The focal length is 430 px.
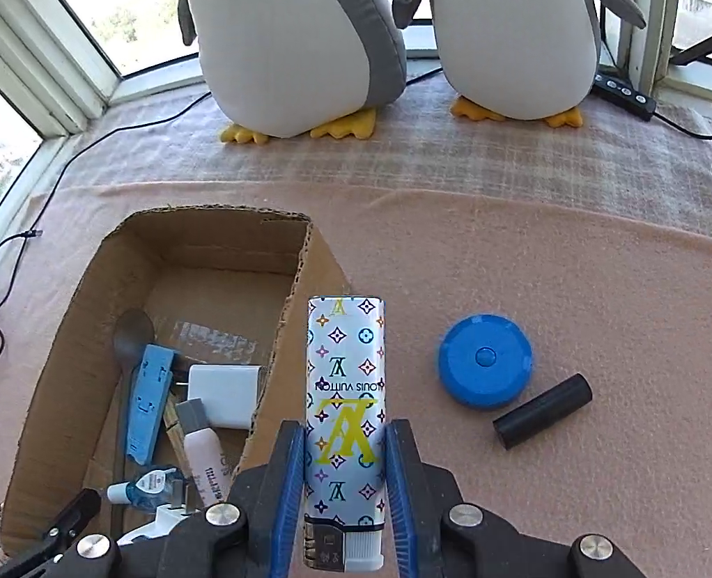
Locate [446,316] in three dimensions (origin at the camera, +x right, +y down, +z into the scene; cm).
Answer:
(5.2, 1.5, 24.1)

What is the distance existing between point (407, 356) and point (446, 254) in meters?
0.069

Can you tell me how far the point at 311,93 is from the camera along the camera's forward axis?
12.35 inches

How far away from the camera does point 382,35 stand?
28.9 cm

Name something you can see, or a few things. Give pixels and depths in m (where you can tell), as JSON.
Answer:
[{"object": "blue round tape measure", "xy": [485, 361], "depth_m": 0.209}, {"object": "pink blanket", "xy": [621, 535]}, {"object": "cardboard box", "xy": [63, 382], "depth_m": 0.238}, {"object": "black cylinder", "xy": [542, 411], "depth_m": 0.188}, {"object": "patterned lighter", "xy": [345, 368], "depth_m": 0.119}]

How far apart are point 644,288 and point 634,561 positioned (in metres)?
0.153

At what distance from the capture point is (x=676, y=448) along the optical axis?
0.168 meters

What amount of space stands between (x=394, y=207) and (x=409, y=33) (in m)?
0.219

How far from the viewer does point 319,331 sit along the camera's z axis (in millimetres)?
125

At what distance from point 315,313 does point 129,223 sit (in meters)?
0.214

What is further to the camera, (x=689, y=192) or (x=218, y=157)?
(x=218, y=157)

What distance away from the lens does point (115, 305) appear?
27.9 cm

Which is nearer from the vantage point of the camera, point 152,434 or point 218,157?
point 152,434

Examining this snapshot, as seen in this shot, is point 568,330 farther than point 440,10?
No

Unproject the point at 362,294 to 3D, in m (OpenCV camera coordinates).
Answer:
(0.004, 0.004, 0.262)

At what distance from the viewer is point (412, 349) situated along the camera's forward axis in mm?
237

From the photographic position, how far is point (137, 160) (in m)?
0.433

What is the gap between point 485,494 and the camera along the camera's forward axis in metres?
0.188
